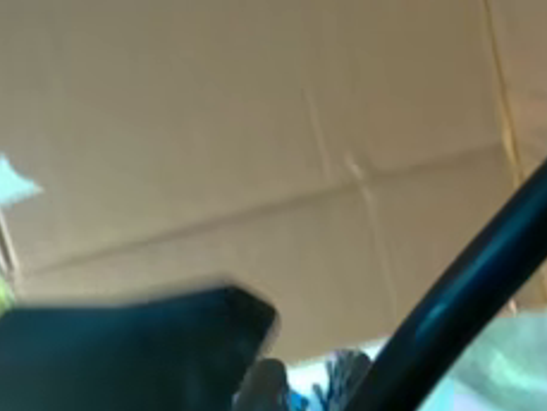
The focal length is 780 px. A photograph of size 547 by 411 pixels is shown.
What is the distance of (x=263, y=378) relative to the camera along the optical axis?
8.7 cm

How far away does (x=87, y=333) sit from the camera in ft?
0.59

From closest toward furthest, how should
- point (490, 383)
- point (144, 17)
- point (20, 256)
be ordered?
point (144, 17) → point (20, 256) → point (490, 383)

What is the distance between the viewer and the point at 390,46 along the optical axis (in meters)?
0.85

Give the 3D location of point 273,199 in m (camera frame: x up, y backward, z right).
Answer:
(0.008, -0.889, 0.001)

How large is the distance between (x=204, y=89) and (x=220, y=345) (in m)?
0.70

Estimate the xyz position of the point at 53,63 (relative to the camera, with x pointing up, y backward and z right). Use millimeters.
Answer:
(154, -833, -237)

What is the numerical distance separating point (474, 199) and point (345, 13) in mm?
266

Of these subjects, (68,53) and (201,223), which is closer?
(68,53)

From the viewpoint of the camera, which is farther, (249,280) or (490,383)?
(490,383)

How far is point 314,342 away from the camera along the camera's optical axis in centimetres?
94.1

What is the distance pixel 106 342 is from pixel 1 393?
3.4 centimetres

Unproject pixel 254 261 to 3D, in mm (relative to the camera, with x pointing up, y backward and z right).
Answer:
(-63, -908, -21)

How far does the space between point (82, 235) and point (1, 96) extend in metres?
0.18

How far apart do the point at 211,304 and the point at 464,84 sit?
0.76m

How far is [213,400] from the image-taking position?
19.2 cm

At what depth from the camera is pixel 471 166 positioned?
2.935 feet

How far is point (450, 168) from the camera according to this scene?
35.15 inches

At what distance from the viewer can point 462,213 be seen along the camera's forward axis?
2.983 feet

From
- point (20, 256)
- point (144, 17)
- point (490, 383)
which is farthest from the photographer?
point (490, 383)

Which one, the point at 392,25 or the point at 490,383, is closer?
the point at 392,25

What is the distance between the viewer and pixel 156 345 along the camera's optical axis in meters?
0.17

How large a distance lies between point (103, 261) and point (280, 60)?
303mm
